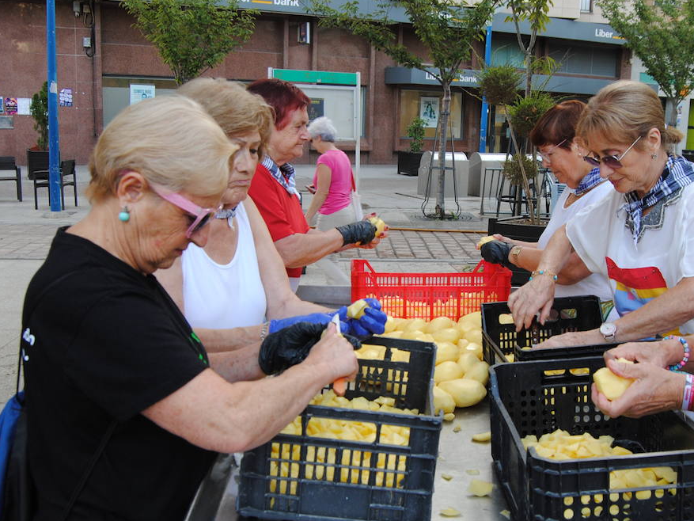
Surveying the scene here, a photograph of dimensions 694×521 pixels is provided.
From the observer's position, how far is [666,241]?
274 centimetres

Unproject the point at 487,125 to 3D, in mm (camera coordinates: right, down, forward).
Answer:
(5222, -5011, 28772)

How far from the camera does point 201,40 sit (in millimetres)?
18772

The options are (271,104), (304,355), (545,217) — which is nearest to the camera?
(304,355)

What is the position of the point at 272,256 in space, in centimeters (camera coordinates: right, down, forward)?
(-29, -1, 310)

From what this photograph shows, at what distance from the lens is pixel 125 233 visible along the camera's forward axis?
178 centimetres

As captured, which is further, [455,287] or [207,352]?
[455,287]

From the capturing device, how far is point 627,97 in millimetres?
2744

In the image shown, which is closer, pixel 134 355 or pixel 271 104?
pixel 134 355

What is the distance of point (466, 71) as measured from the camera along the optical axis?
30.0 metres

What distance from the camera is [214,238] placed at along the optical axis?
9.09 feet

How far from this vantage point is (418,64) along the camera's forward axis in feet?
52.2

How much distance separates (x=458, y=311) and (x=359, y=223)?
676 millimetres

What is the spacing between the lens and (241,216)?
9.59 feet

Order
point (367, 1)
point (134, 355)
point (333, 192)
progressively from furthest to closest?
point (367, 1) > point (333, 192) > point (134, 355)

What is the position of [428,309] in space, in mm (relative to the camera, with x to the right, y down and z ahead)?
(389, 232, 3670)

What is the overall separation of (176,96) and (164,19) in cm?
1639

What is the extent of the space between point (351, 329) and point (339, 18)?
1575cm

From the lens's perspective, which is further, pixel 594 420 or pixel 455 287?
pixel 455 287

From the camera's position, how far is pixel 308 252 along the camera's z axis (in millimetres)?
3915

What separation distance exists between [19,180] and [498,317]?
15331 mm

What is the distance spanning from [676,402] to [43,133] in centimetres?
2046

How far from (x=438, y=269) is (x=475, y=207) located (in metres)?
8.07
